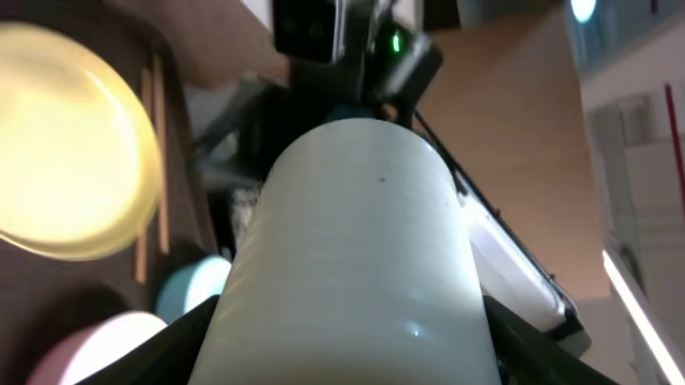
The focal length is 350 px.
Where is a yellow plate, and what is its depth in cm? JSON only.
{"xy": [79, 150], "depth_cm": 30.7}
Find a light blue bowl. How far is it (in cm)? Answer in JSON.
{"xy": [196, 282], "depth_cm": 38.7}
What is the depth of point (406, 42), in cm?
24.7
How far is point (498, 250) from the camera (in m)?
0.317
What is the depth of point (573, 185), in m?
0.941
